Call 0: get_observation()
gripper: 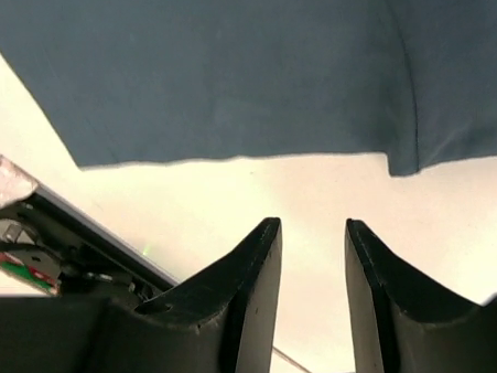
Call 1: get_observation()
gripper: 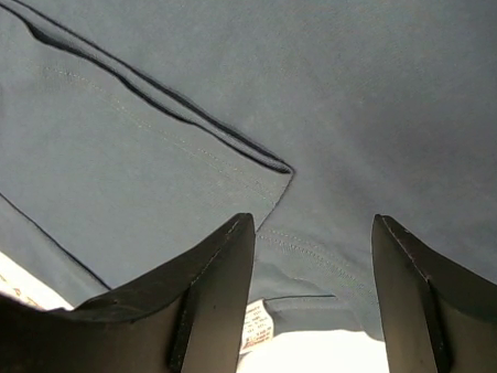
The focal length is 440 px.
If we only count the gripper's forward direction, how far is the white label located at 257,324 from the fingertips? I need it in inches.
0.8
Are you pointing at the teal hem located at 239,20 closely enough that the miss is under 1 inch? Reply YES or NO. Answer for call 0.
NO
